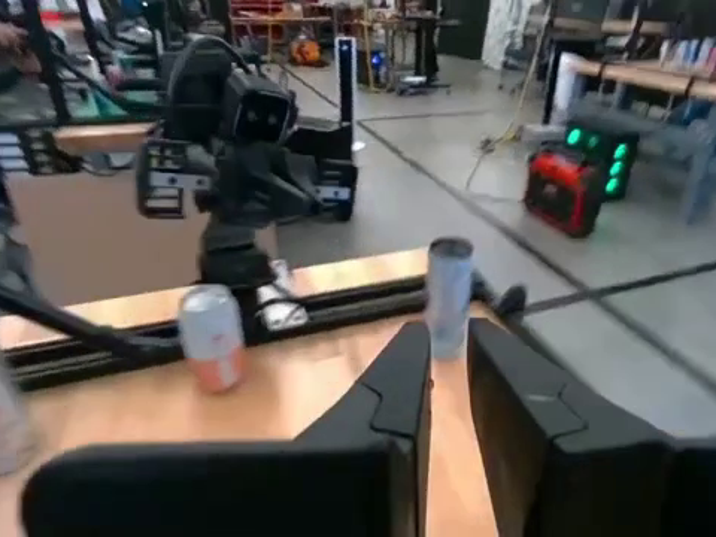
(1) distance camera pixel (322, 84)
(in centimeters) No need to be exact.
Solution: around 528 centimeters
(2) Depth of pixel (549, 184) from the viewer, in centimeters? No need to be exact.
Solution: around 298 centimeters
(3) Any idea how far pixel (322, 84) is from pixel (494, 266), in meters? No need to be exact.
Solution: around 3.58 meters
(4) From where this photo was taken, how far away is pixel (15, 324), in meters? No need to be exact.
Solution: around 0.76 meters
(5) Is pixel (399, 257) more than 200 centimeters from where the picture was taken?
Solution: no
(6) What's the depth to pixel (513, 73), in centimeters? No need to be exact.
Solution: around 577 centimeters
